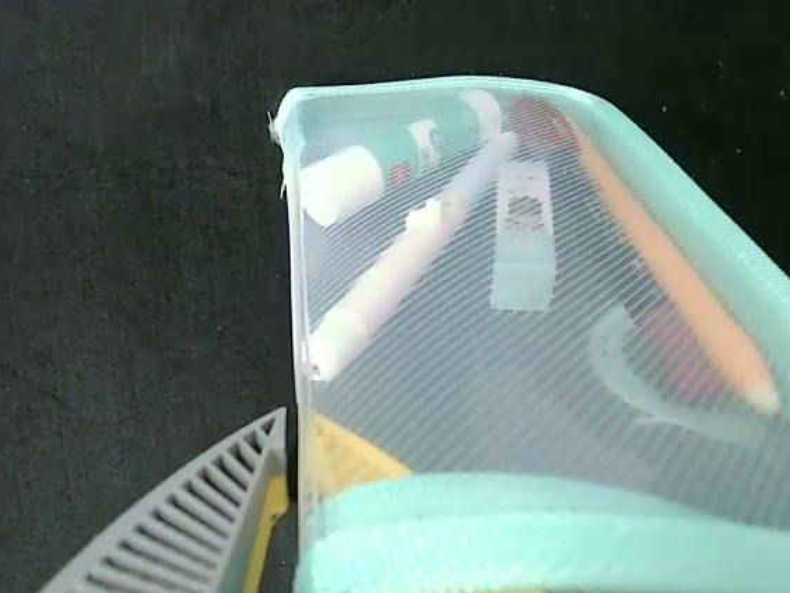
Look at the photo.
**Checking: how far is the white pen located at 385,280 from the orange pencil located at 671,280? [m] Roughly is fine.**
0.09 m

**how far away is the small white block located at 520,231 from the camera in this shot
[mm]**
230 mm

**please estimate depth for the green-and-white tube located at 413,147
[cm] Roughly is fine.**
24 cm

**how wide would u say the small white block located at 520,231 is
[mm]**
20 mm

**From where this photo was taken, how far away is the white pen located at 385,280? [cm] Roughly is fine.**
22 cm

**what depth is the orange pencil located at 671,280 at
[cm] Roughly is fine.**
20 cm

